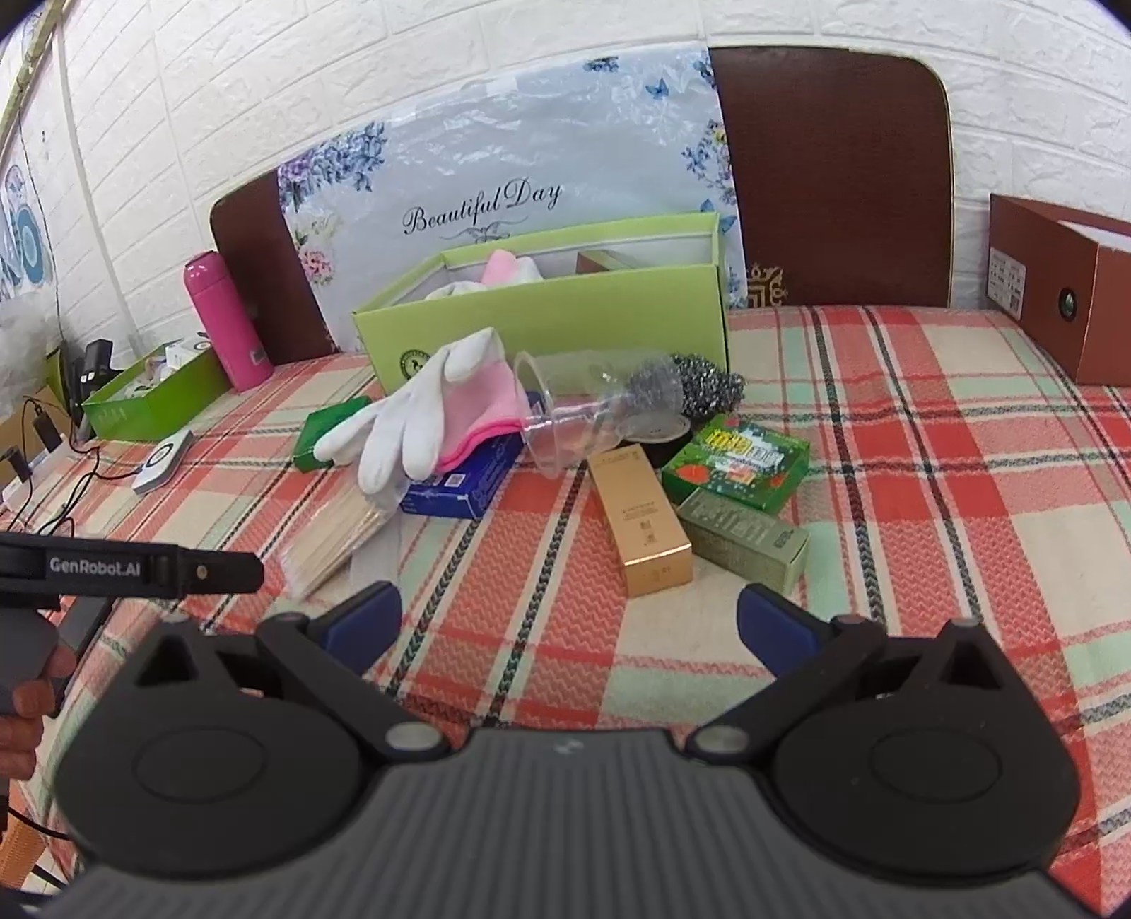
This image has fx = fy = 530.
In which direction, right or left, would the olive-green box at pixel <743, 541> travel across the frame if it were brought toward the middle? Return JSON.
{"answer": "left"}

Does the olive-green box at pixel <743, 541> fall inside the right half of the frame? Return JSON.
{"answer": "yes"}

